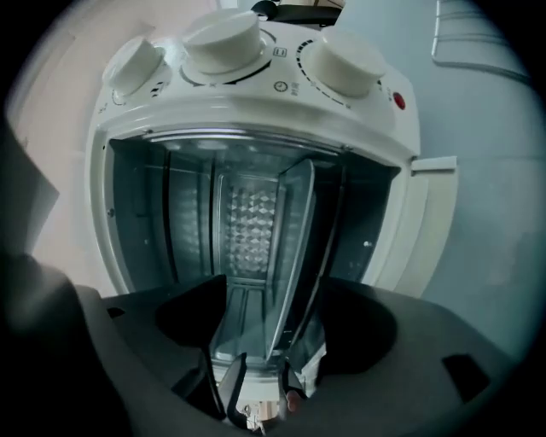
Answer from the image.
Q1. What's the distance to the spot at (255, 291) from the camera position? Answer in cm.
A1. Looks like 32.0 cm.

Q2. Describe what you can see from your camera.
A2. A white toaster oven with three white knobs and a small red light fills most of the view, and its interior shows metal racks and a textured panel. Dark gripper parts reach in from the bottom of the image. The edges of the round, wide-angle view are black.

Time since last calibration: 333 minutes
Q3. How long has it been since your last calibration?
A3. 333 minutes

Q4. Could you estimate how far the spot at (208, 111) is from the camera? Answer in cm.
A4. Approximately 4.7 cm.

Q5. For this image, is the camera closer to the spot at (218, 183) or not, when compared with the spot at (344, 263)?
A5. no

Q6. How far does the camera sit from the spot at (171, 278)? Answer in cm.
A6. 13.5 cm.

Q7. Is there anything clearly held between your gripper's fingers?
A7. Nothing clearly visible

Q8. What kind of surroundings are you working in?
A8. You are at a white countertop-style oven, with pale, plain surfaces around it.

